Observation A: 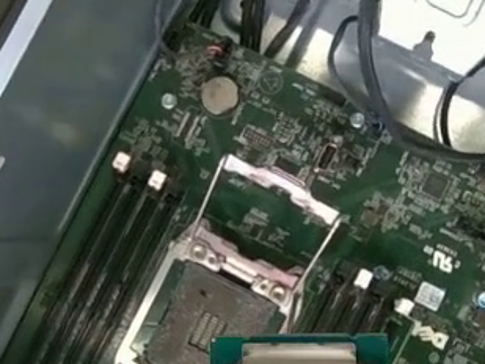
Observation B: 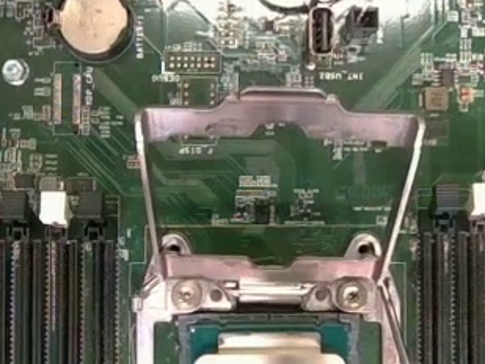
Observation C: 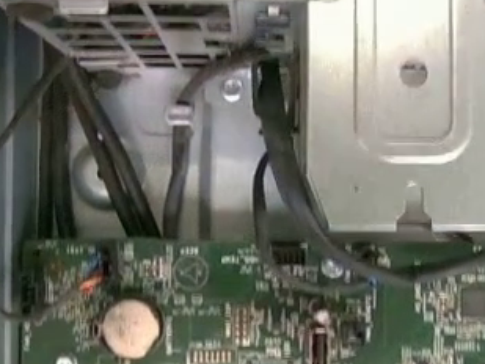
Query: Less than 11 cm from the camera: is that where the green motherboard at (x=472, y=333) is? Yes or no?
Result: no
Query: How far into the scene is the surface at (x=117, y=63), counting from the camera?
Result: The camera is separated from the surface at (x=117, y=63) by 22.0 cm.
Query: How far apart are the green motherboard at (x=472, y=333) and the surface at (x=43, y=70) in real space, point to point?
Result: As the crow flies, the green motherboard at (x=472, y=333) to the surface at (x=43, y=70) is 18.1 cm.
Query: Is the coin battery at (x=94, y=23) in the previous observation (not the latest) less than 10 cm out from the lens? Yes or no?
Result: no
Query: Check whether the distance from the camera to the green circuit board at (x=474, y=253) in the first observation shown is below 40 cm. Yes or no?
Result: yes
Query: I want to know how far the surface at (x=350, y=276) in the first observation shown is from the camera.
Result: The estimated depth of the surface at (x=350, y=276) in the first observation shown from the camera is 31.0 cm.
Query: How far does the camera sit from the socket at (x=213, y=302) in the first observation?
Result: The distance between the lens and the socket at (x=213, y=302) in the first observation is 32.2 cm.
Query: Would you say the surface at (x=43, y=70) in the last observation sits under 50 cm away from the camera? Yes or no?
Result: yes
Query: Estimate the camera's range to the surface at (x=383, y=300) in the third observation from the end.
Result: Judging by eye, the surface at (x=383, y=300) in the third observation from the end is 31.4 cm from the camera.
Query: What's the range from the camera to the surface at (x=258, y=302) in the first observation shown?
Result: Seen from the camera, the surface at (x=258, y=302) in the first observation shown lies at a depth of 32.0 cm.
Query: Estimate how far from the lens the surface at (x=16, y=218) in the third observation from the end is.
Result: In camera coordinates, the surface at (x=16, y=218) in the third observation from the end has a depth of 26.8 cm.
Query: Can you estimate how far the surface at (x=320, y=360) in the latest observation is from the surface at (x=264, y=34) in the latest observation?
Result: The estimated distance from the surface at (x=320, y=360) in the latest observation to the surface at (x=264, y=34) in the latest observation is 10.8 cm.
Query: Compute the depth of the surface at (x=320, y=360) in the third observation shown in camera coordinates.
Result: Relative to the camera, the surface at (x=320, y=360) in the third observation shown sits at a depth of 20.8 cm.
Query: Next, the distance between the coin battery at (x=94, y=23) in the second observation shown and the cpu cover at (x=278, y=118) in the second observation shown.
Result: Going straight from the coin battery at (x=94, y=23) in the second observation shown to the cpu cover at (x=278, y=118) in the second observation shown covers 5.9 cm.
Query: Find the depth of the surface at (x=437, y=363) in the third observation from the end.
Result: In camera coordinates, the surface at (x=437, y=363) in the third observation from the end has a depth of 31.7 cm.
